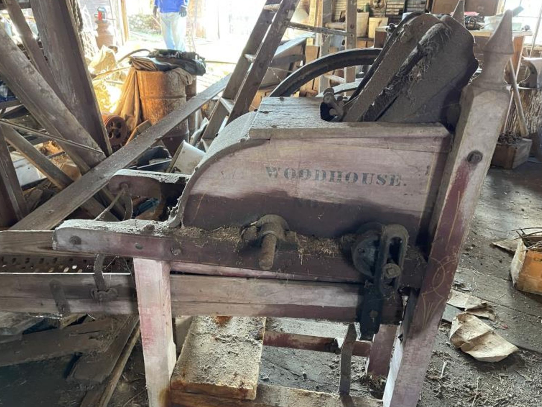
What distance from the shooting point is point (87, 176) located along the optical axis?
250 cm

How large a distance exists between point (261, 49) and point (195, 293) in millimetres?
1699

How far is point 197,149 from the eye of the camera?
2.73 meters

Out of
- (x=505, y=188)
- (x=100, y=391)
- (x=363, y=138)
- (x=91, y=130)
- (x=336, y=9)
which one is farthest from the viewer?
(x=336, y=9)

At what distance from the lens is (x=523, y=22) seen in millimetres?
5626

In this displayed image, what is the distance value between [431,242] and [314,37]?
578 centimetres

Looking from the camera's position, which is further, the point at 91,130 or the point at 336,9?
the point at 336,9

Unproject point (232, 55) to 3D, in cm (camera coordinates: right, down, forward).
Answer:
(-100, -382, 1019)

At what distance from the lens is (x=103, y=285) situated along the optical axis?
1.25 m

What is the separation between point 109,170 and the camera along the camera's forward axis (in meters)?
2.56

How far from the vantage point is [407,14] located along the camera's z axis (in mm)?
1167

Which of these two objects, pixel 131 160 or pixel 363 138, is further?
pixel 131 160

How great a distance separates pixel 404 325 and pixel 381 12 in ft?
19.7

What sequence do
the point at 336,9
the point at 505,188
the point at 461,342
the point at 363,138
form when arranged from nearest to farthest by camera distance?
the point at 363,138 → the point at 461,342 → the point at 505,188 → the point at 336,9

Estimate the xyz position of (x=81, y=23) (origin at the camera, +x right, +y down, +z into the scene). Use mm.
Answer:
(-1496, -1421, 3100)

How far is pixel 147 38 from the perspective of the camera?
11.2 metres

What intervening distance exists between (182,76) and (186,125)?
521 mm

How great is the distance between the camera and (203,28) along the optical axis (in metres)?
11.5

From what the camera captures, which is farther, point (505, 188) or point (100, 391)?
point (505, 188)

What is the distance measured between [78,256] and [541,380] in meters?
2.47

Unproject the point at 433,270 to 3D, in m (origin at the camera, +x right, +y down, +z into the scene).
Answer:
(0.44, 0.18, 1.08)

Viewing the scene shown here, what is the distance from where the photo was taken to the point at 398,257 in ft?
3.36

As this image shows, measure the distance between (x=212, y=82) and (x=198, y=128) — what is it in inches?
140
